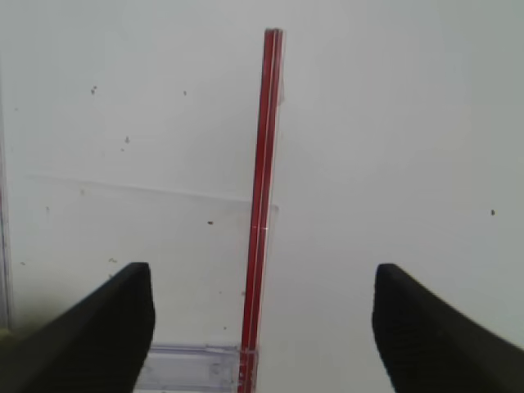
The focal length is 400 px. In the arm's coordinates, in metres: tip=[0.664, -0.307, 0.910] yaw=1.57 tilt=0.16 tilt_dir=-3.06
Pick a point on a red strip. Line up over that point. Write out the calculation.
Red strip: at (273, 36)
Going straight down, the gripper lands at: (265, 189)
Gap right in the image ~ 0.004 m
Gap up in the image ~ 0.093 m
Image right, in the arm's axes = (cos(yaw), sin(yaw)) = (cos(1.57), sin(1.57)) = (0.001, 1.000)
Image up, in the arm's axes = (-sin(yaw), cos(yaw)) = (-1.000, 0.001)
Move = gap right * image right + gap up * image up = 0.004 * (0.001, 1.000) + 0.093 * (-1.000, 0.001) = (-0.093, 0.004) m
Goal = tip + move = (0.664, -0.307) + (-0.093, 0.004) = (0.571, -0.303) m
Length of the move = sqrt((-0.093)**2 + 0.004**2) = 0.093 m
Lined up to begin with (within 0.02 m)? 0.093 >= 0.02, so no
